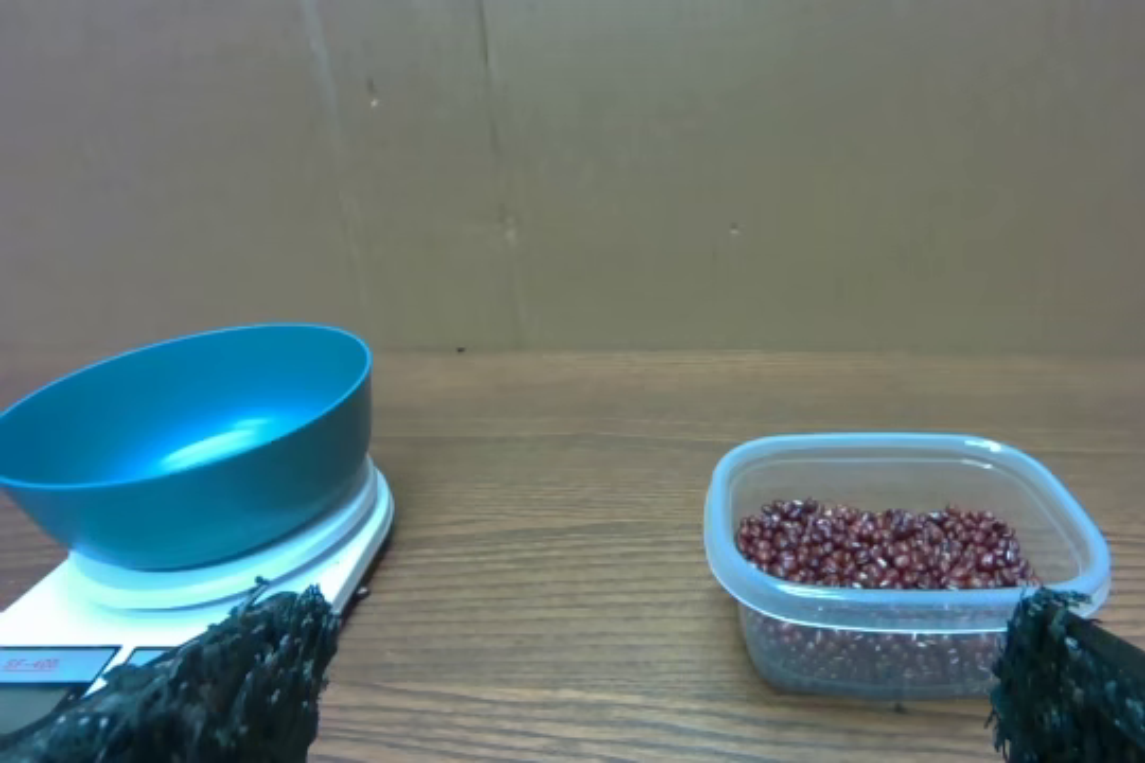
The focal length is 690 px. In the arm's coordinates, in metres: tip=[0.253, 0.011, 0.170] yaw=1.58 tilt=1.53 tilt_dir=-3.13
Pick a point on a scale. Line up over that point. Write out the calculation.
Scale: at (107, 615)
Spot straight below the gripper: below the picture
Error right in the picture: about -0.267 m
Error up in the picture: about 0.161 m
Picture right, in the arm's axes = (cos(yaw), sin(yaw)) = (cos(1.58), sin(1.58)) = (-0.009, 1.000)
Picture up, in the arm's axes = (-sin(yaw), cos(yaw)) = (-1.000, -0.009)
Move = error right * picture right + error up * picture up = -0.267 * (-0.009, 1.000) + 0.161 * (-1.000, -0.009) = (-0.159, -0.268) m
Goal = tip + move = (0.253, 0.011) + (-0.159, -0.268) = (0.094, -0.257) m
Distance to move = sqrt((-0.159)^2 + (-0.268)^2) = 0.312 m
Lined up before moving (within 0.02 m)? 0.312 >= 0.02, so no
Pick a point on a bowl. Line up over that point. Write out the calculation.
Bowl: at (153, 448)
Spot straight below the gripper: below the picture
Error right in the picture: about -0.303 m
Error up in the picture: about 0.260 m
Picture right, in the arm's axes = (cos(yaw), sin(yaw)) = (cos(1.58), sin(1.58)) = (-0.009, 1.000)
Picture up, in the arm's axes = (-sin(yaw), cos(yaw)) = (-1.000, -0.009)
Move = error right * picture right + error up * picture up = -0.303 * (-0.009, 1.000) + 0.260 * (-1.000, -0.009) = (-0.257, -0.305) m
Goal = tip + move = (0.253, 0.011) + (-0.257, -0.305) = (-0.004, -0.294) m
Distance to move = sqrt((-0.257)^2 + (-0.305)^2) = 0.399 m
Lined up before moving (within 0.02 m)? 0.399 >= 0.02, so no
